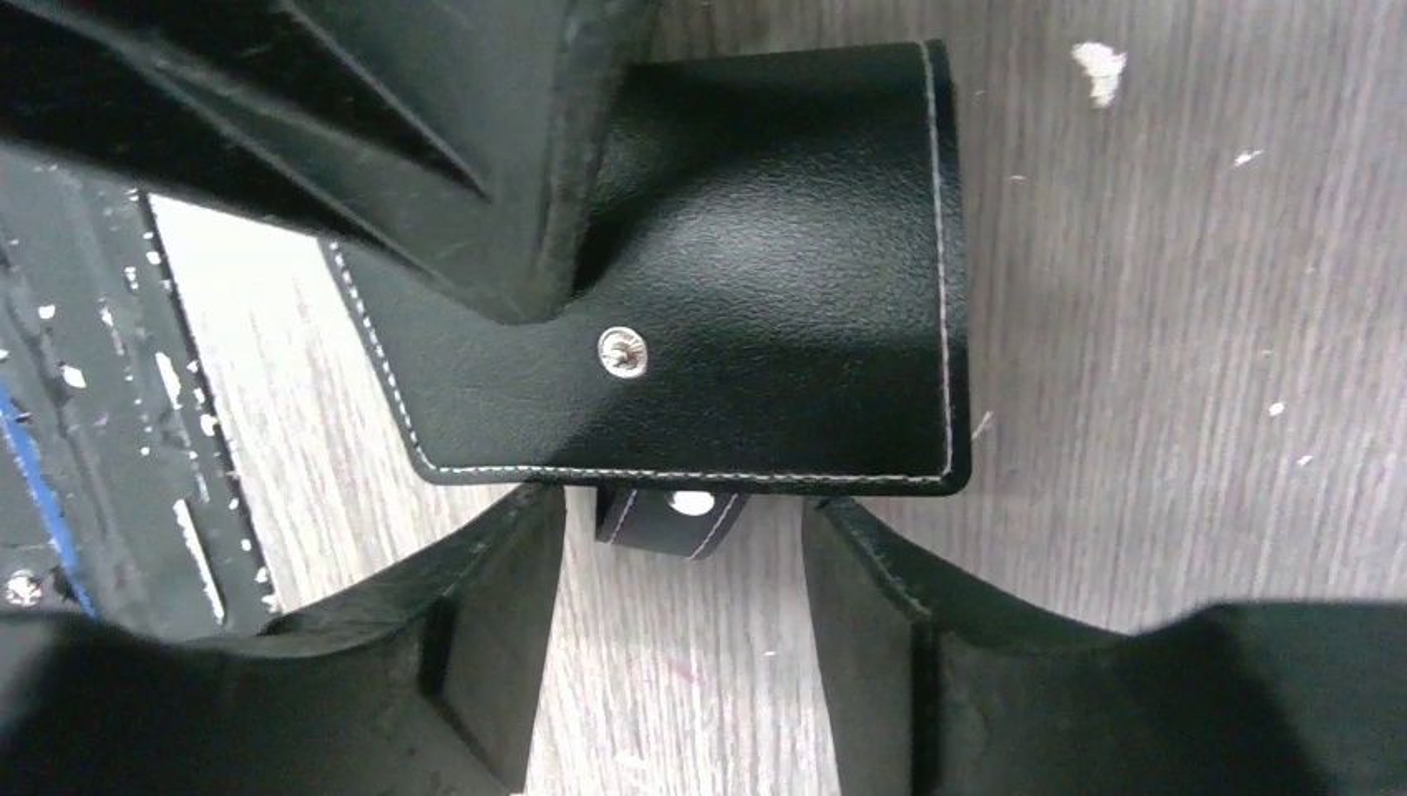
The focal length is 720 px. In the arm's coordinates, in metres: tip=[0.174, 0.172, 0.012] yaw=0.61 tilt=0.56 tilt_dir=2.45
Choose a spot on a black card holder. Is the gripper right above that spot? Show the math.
Black card holder: at (769, 264)
Where the gripper would land: (680, 493)
Gap right in the picture ≈ 0.019 m
Gap up in the picture ≈ 0.051 m
Picture right, in the arm's axes = (cos(yaw), sin(yaw)) = (cos(0.61), sin(0.61)) = (0.820, 0.573)
Picture up, in the arm's axes = (-sin(yaw), cos(yaw)) = (-0.573, 0.820)
Move = gap right · picture right + gap up · picture up = 0.019 · (0.820, 0.573) + 0.051 · (-0.573, 0.820) = (-0.014, 0.053) m
Goal = tip + move = (0.174, 0.172) + (-0.014, 0.053) = (0.160, 0.225) m
Distance to move = √((-0.014)² + 0.053²) = 0.055 m
Lined up (within 0.02 m)? 0.055 ≥ 0.02, so no
